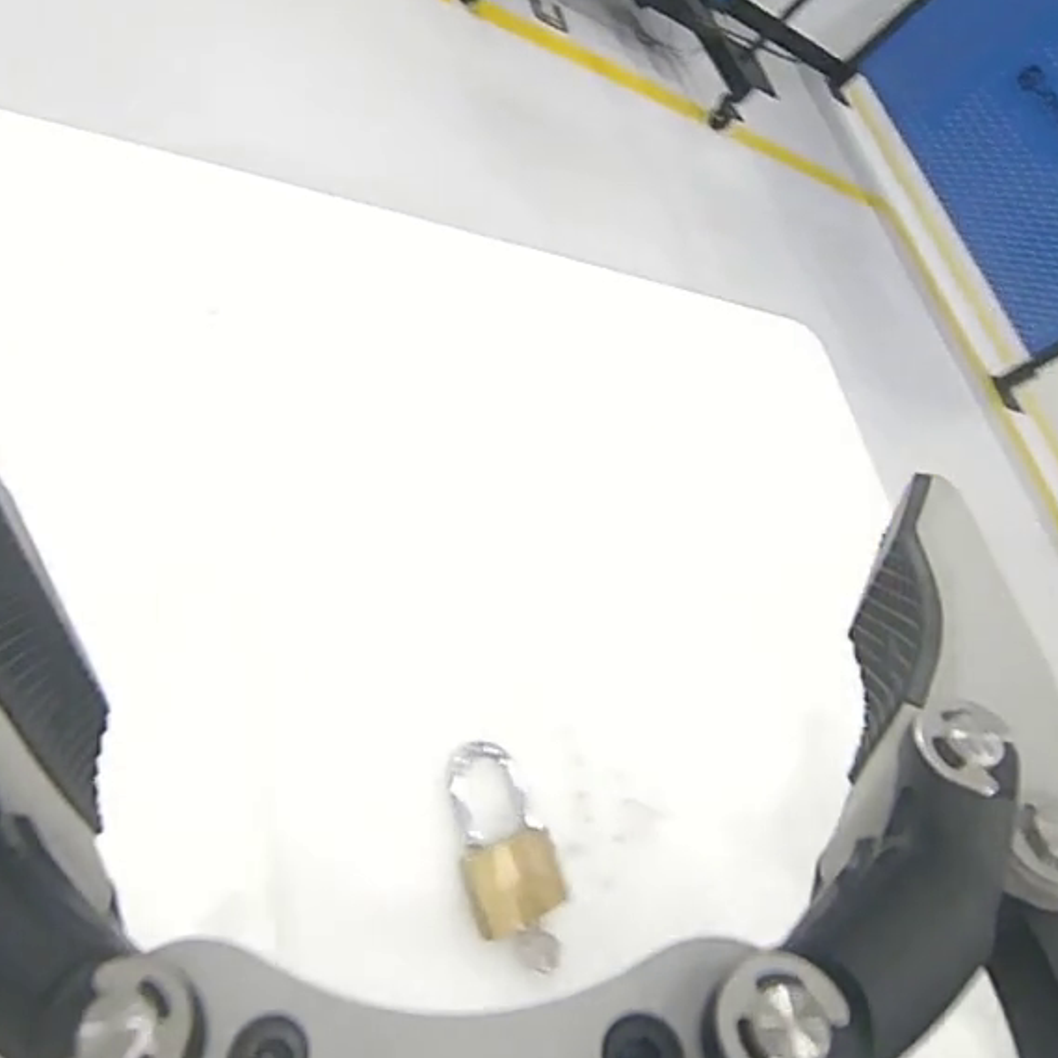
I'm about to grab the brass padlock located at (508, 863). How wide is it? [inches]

The brass padlock located at (508, 863): about 1.6 in.

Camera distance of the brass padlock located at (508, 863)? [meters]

0.371 m, roughly.

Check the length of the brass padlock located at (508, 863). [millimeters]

98 mm, roughly.

